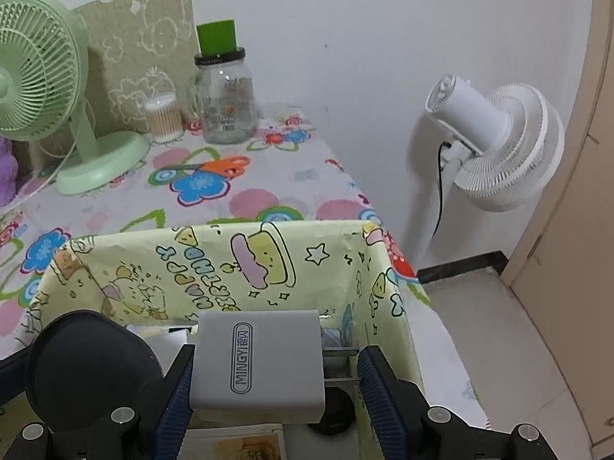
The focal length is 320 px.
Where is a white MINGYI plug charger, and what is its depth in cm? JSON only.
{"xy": [258, 365], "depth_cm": 10.4}
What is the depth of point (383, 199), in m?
0.777
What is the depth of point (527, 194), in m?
0.431
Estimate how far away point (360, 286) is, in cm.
17.4
